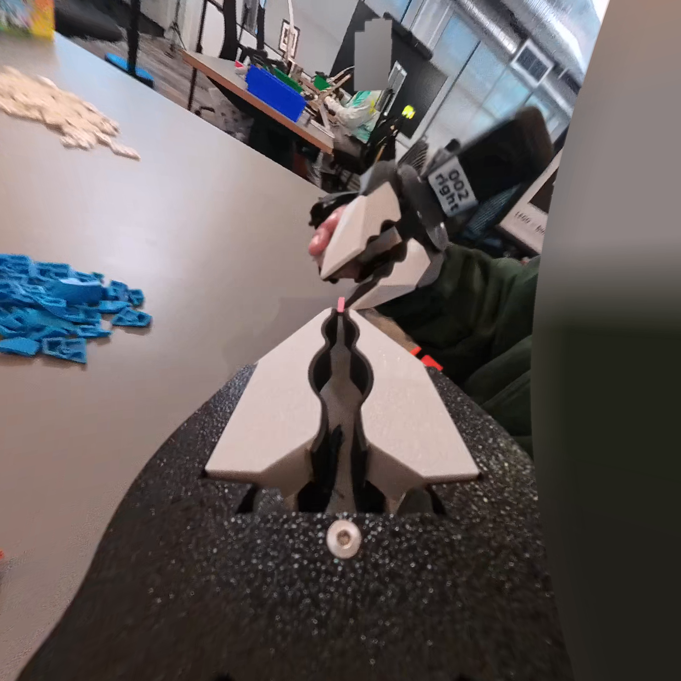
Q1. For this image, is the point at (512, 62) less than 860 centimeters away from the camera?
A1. yes

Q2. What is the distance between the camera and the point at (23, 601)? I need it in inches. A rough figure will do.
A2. It's roughly 4 inches from the lens.

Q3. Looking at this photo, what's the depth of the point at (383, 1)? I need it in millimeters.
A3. Roughly 4318 millimeters from the viewpoint.

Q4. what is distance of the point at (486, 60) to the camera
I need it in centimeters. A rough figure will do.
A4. 464 centimeters from the camera.

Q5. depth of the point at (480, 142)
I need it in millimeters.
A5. Estimated at 198 millimeters.

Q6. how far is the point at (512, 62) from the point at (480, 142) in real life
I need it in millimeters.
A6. Just about 6596 millimeters.

